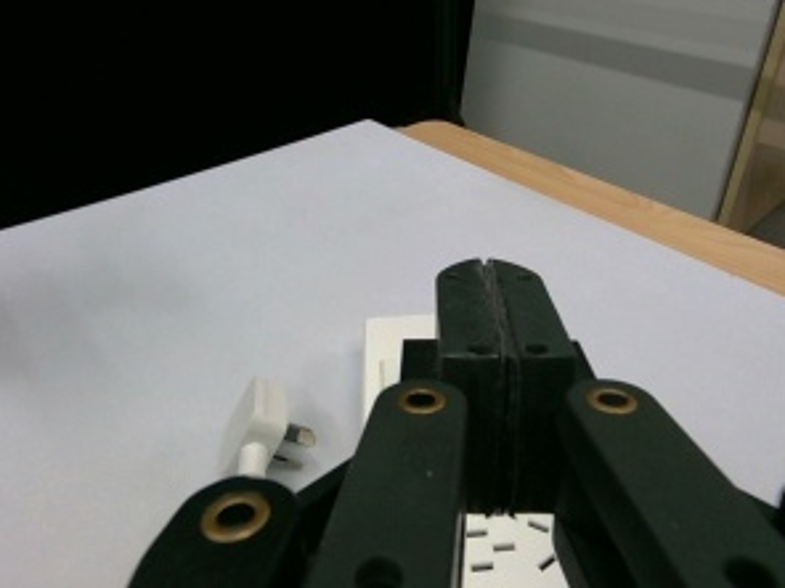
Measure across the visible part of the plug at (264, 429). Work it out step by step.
Physical size ≈ 2.9 cm
Endpoints: (227, 455), (286, 415)
Apparent size = √((286 - 227)² + (455 - 415)²) = 71 px
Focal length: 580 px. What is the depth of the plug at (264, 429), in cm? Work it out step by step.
Depth = focal length × physical size / apparent size = 580 × 2.9 / 71 = 23.7 cm
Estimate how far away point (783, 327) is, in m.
0.340
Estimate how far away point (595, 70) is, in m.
1.487
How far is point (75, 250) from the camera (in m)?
0.416
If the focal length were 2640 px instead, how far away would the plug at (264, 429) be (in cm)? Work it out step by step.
Depth = focal length × physical size / apparent size = 2640 × 2.9 / 71 = 107.8 cm
